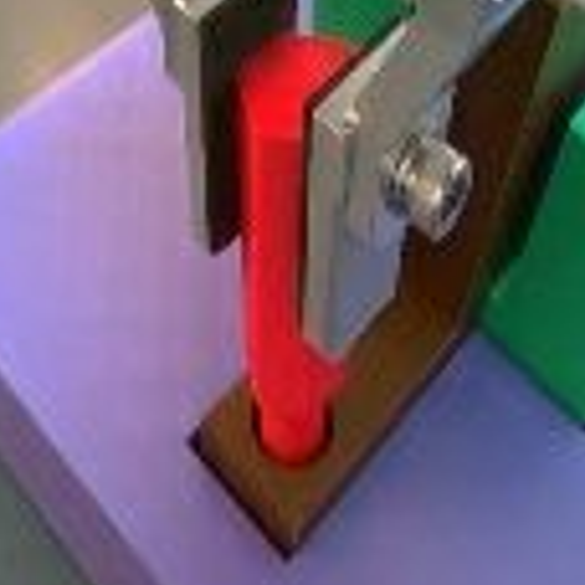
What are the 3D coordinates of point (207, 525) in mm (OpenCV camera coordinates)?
(-19, 40, 180)

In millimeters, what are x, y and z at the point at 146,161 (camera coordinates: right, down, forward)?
(-42, -28, 233)

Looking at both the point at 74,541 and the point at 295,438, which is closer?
the point at 295,438

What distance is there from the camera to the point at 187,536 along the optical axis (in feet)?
0.58

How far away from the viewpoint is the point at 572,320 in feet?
0.64

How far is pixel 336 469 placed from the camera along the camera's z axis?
17.8 centimetres

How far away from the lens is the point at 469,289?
194mm

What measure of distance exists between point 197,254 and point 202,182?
6.2 cm

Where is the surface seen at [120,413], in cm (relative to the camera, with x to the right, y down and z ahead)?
(-4.2, 2.2, 19.2)

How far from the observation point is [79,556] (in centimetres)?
21.8

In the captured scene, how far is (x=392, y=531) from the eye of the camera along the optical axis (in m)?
0.18

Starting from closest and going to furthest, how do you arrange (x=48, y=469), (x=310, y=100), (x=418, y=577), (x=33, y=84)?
(x=310, y=100)
(x=418, y=577)
(x=48, y=469)
(x=33, y=84)

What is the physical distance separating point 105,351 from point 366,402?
6.6cm

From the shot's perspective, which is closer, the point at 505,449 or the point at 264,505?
the point at 264,505

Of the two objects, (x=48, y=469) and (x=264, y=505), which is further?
(x=48, y=469)

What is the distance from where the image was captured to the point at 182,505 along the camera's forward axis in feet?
0.59

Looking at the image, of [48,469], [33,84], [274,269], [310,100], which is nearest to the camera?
[310,100]

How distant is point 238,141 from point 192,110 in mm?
11

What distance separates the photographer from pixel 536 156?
0.18 meters

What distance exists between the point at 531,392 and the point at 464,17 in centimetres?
11.7

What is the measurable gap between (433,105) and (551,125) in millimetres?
68

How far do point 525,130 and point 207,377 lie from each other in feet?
0.28

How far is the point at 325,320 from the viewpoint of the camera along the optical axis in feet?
0.50
